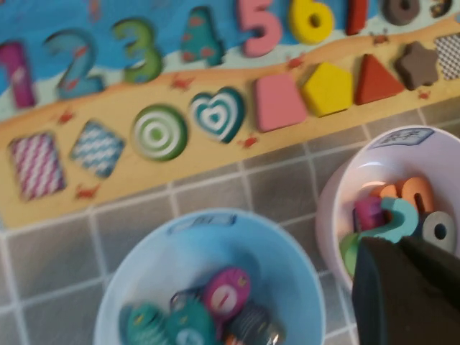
Q: For my lab report, what is the width of the yellow pentagon (m)? Number only.
A: 0.033
Q: Tell me how far into the scene the yellow pentagon sits, measured from the camera. Measure in m. Number only.
A: 0.285
